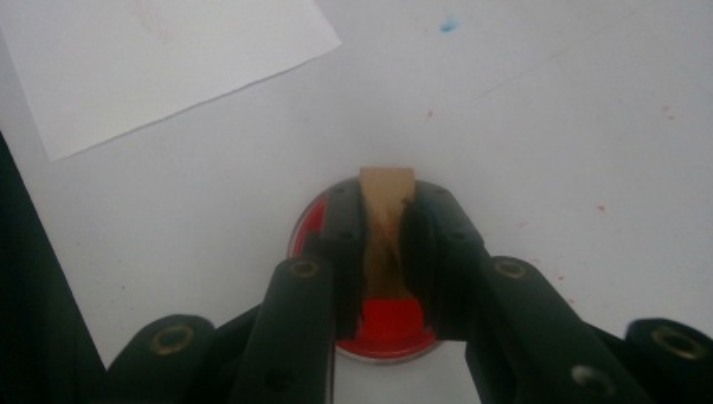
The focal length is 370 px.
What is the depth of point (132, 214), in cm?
16.2
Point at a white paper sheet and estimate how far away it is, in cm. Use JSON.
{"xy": [125, 61], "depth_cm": 18.1}
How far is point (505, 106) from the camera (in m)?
0.200
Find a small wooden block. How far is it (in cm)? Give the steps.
Location: (387, 184)
Edges: (387, 169), (387, 297)
Span in pixels = 297 − 169 = 128 px
Physical span ≈ 3.4 cm
Distance = focal length × physical span ÷ span in pixels = 370 × 3.4 ÷ 128 = 9.8 cm
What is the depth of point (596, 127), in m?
0.204
